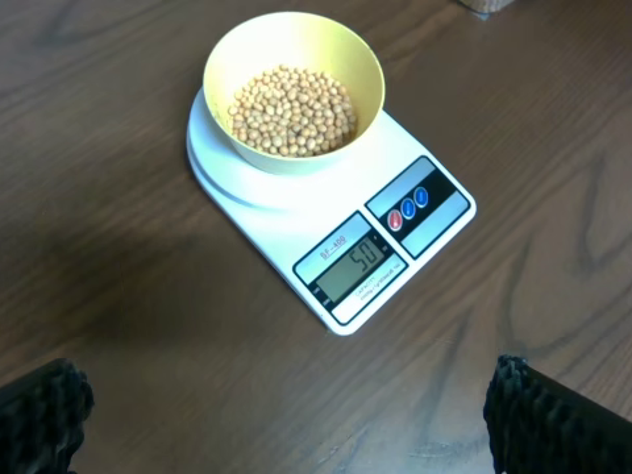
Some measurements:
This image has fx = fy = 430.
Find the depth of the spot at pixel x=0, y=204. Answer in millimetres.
Maybe 316 millimetres.
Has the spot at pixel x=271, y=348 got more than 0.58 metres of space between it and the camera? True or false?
false
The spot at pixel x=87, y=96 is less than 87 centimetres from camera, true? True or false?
true
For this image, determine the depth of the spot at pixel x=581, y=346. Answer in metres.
0.318 metres.
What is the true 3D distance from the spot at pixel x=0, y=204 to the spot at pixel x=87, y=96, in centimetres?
Around 11.5 centimetres, point to point.
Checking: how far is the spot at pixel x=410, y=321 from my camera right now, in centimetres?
Somewhere near 31.2 centimetres.
